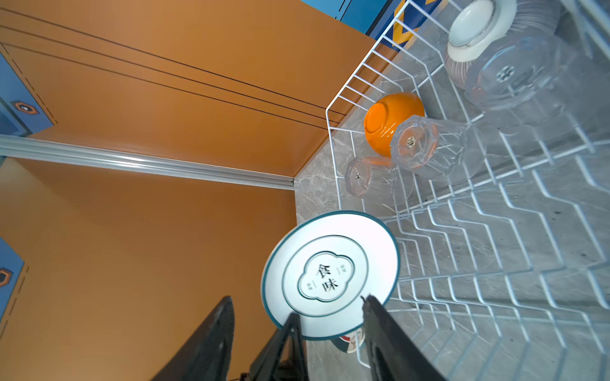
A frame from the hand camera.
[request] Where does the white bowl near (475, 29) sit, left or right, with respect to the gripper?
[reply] right
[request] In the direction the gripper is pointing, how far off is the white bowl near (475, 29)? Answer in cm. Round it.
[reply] 24 centimeters
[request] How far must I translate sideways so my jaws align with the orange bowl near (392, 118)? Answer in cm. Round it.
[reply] 17 centimeters to the right
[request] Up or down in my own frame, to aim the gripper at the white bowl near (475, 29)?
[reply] up
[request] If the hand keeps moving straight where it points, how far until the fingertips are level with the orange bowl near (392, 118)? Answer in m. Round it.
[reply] 0.31 meters
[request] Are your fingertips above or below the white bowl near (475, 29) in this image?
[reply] below
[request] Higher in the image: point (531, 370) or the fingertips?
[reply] the fingertips
